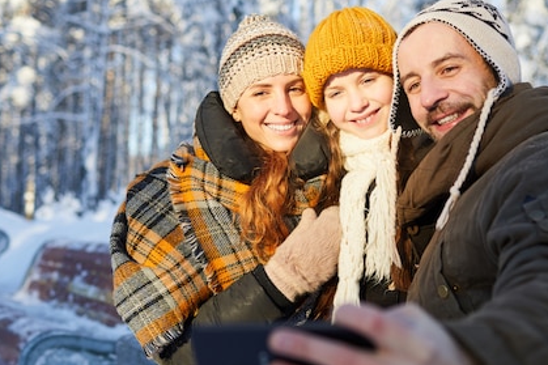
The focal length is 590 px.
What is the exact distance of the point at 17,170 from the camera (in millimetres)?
32661

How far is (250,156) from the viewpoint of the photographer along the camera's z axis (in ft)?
8.08

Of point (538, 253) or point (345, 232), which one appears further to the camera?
point (345, 232)

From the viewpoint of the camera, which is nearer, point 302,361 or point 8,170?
point 302,361

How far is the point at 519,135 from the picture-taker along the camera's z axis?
56.7 inches

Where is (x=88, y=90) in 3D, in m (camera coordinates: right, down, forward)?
(-5.83, -2.89, 18.94)

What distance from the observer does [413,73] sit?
6.54 feet

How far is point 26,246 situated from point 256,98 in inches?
385

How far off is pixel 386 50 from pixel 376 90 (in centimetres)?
18

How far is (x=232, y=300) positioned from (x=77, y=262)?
14.0 feet

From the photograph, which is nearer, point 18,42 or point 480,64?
point 480,64

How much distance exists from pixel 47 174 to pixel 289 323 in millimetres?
38543

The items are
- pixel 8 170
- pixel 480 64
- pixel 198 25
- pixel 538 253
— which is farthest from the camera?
pixel 8 170

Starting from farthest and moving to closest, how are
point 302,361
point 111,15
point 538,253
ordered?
point 111,15 > point 538,253 > point 302,361

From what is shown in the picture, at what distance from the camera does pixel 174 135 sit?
21261mm

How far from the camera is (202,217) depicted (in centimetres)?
242

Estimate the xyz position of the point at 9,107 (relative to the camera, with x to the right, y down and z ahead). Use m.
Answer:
(-11.03, -3.13, 25.44)

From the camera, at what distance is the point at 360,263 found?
211 cm

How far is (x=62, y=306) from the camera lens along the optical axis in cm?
608

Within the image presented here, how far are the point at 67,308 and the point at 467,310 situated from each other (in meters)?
5.31

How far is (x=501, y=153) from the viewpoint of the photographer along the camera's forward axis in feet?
4.83

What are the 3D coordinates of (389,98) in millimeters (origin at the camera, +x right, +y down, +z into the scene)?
(473, -344, 2371)

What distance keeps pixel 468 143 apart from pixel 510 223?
0.52 meters
